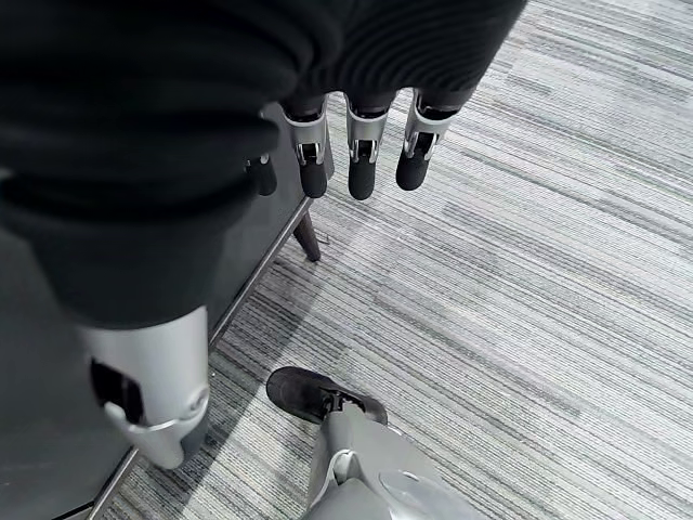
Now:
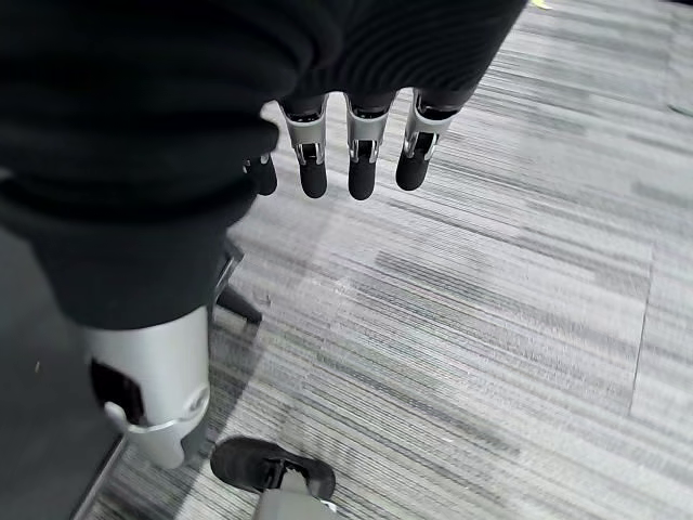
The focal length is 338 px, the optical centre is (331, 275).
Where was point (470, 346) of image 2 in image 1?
[536, 305]
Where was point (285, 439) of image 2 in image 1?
[338, 374]
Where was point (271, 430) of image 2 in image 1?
[324, 365]
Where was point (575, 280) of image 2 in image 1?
[658, 249]
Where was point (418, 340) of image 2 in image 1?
[481, 295]
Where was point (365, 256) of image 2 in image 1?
[432, 205]
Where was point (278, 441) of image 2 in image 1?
[331, 375]
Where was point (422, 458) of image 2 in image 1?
[477, 408]
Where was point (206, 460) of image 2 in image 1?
[261, 386]
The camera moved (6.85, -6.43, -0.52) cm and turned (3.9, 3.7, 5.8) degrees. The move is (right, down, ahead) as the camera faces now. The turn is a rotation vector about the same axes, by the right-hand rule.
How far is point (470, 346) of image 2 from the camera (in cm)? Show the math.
Same point in image 1: (536, 305)
Lens distortion: small
Without the rotation = (536, 305) rotated by (-3.9, -3.7, -5.8) degrees = (511, 308)
Parallax in x = 511 - 470 = 41 px
Pixels from centre = 511 - 331 = 180 px
Depth = (focal length · move right - pixels from centre · move ahead) / parallax = (338 · 6.85 - 180 · (-0.52)) / 41 = (2315.3 - (-93.6)) / 41 = 2408.9 / 41 = 58.8 cm
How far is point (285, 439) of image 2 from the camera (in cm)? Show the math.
Same point in image 1: (338, 374)
Lens distortion: small
Without the rotation = (338, 374) rotated by (-3.9, -3.7, -5.8) degrees = (327, 399)
Parallax in x = 327 - 285 = 42 px
Pixels from centre = 327 - 331 = -4 px
Depth = (focal length · move right - pixels from centre · move ahead) / parallax = (338 · 6.85 - (-4) · (-0.52)) / 42 = (2315.3 - 2.08) / 42 = 2313.22 / 42 = 55.1 cm
